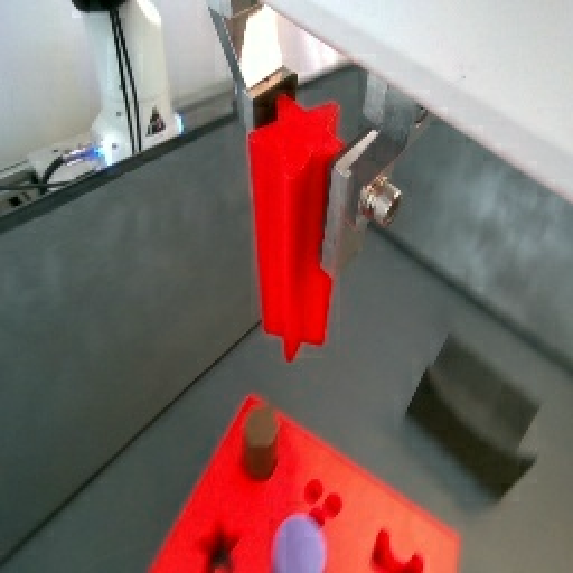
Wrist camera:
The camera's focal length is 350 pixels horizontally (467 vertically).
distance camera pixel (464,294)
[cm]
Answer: The depth is 57.7 centimetres.
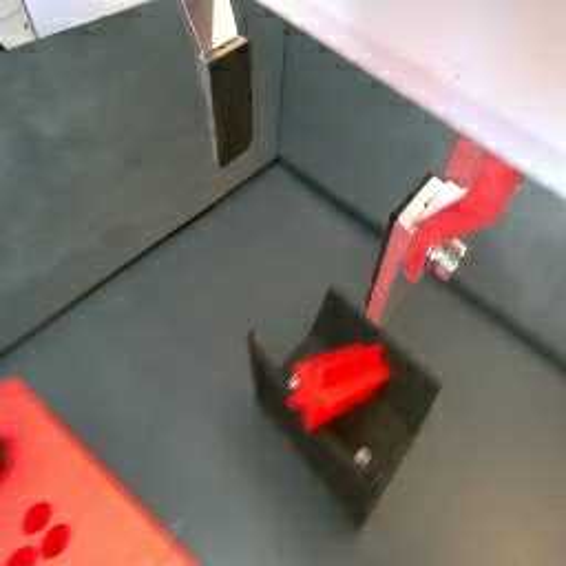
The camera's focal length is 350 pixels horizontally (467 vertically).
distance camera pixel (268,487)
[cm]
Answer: The depth is 28.0 centimetres.
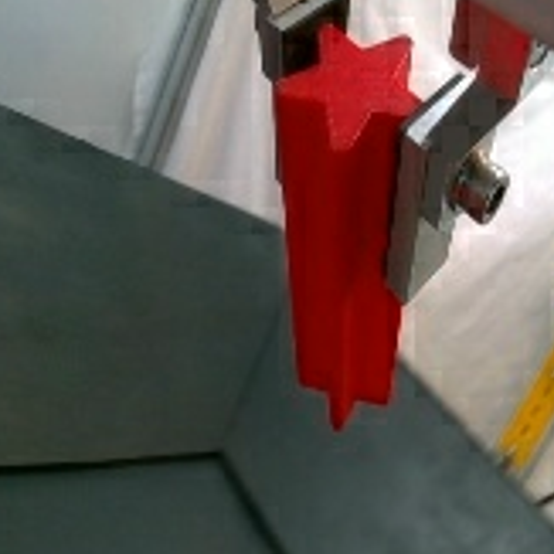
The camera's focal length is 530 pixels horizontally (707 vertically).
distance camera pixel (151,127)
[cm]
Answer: The depth is 102.3 centimetres.
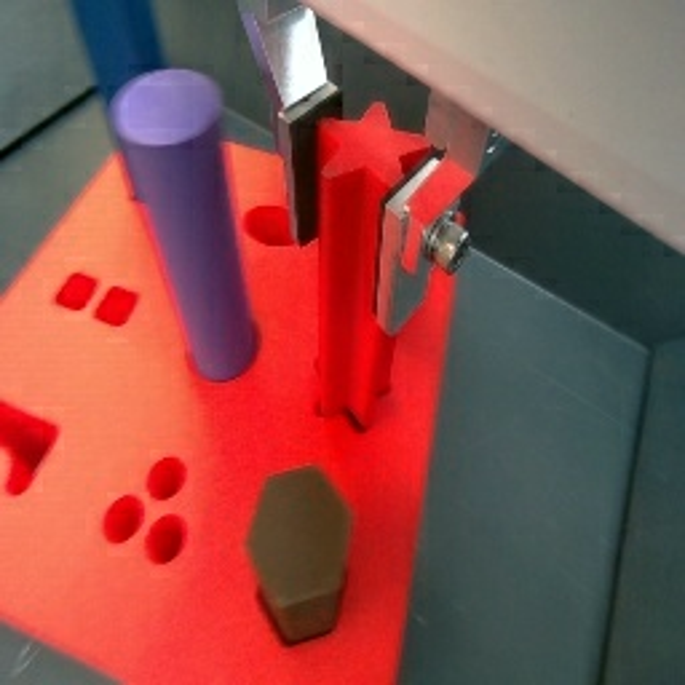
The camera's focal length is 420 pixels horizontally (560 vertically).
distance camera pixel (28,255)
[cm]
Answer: The depth is 30.0 centimetres.
